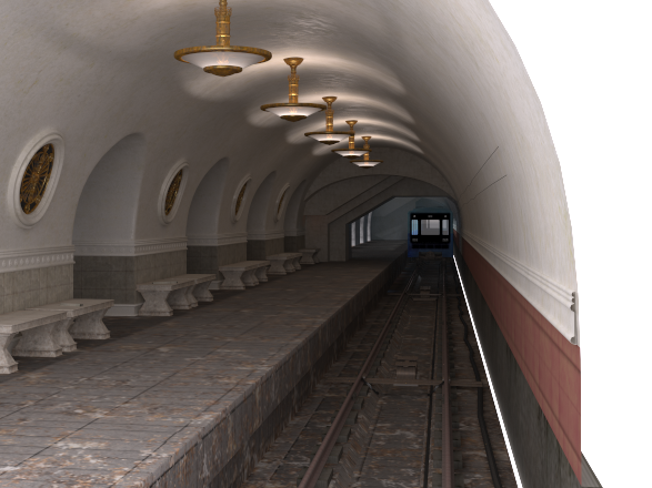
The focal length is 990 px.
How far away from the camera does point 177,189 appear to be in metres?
17.8

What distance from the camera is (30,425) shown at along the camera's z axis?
7506 mm

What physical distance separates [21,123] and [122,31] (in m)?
1.51

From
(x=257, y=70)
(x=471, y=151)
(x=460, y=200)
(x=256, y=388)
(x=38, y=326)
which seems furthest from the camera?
(x=460, y=200)

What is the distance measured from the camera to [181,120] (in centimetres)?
1568

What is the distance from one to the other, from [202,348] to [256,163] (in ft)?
38.7

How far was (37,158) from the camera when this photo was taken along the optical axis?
11.4 m

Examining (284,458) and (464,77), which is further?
(284,458)

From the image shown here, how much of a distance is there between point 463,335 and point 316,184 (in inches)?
511

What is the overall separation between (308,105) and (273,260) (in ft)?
45.0

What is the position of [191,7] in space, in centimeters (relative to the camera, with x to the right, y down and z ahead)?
(-149, -264, 1078)

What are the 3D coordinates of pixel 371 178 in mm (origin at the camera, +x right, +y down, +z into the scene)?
(1598, -2333, 34823)

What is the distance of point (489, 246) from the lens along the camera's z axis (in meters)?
13.8

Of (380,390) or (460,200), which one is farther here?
(460,200)

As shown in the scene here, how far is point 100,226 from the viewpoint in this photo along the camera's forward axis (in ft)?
52.2

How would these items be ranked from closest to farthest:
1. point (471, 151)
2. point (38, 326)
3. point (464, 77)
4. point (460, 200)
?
point (464, 77)
point (38, 326)
point (471, 151)
point (460, 200)

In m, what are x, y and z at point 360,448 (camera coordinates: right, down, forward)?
(0.40, 2.42, 11.82)

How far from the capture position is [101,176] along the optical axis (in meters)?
15.6

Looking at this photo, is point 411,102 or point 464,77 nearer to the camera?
point 464,77

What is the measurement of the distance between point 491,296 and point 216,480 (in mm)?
6286

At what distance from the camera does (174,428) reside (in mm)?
7468

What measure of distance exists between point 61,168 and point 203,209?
388 inches

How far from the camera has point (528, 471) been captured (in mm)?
9227
